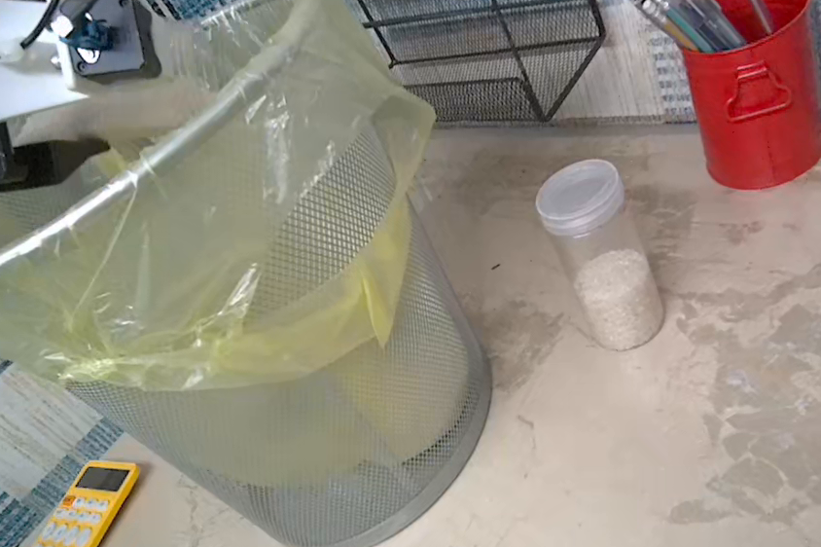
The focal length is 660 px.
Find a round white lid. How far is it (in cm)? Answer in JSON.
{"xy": [582, 197], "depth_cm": 41.2}
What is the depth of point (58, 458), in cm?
73.7
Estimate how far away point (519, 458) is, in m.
0.448
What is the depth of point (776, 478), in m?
0.363
